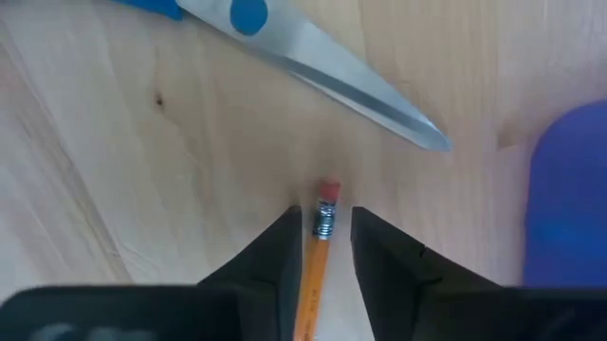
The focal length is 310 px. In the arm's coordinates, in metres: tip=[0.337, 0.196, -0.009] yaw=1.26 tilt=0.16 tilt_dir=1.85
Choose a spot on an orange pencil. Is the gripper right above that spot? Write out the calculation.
Orange pencil: at (313, 278)
Going straight down, the gripper lands at: (334, 223)
Offset right in the image ~ -0.008 m
Offset up in the image ~ -0.022 m
Image right, in the arm's axes = (cos(yaw), sin(yaw)) = (cos(1.26), sin(1.26)) = (0.306, 0.952)
Image up, in the arm's axes = (-sin(yaw), cos(yaw)) = (-0.952, 0.306)
Move = offset right * image right + offset up * image up = -0.008 * (0.306, 0.952) + (-0.022) * (-0.952, 0.306) = (0.018, -0.014) m
Goal = tip + move = (0.337, 0.196) + (0.018, -0.014) = (0.355, 0.182) m
Distance to move = sqrt(0.018**2 + (-0.014)**2) = 0.023 m
Lined up (within 0.02 m)? 0.023 >= 0.02, so no
